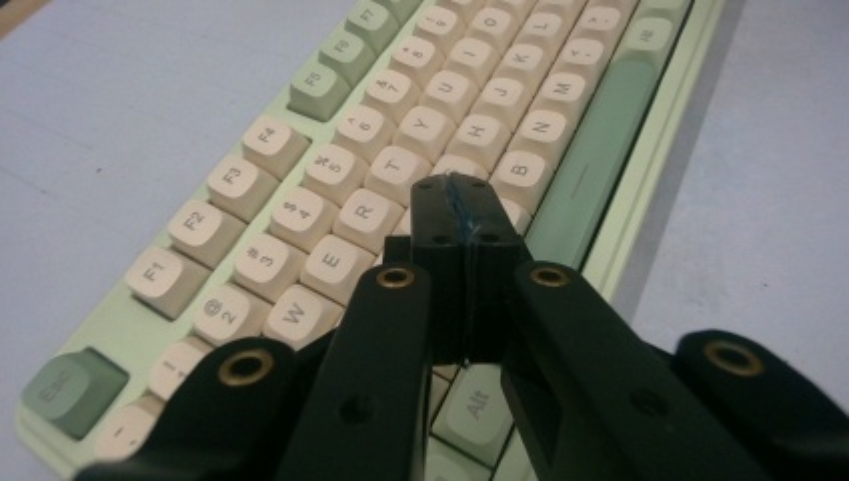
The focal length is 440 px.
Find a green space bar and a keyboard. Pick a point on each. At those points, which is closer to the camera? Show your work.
Green space bar: at (569, 213), depth ≈ 12.8 cm
Keyboard: at (523, 95), depth ≈ 15.2 cm
Depths: 12.8 < 15.2
Closer to the camera: green space bar
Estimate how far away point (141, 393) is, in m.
0.121
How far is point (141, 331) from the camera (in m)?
0.132
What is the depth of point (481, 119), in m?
0.148
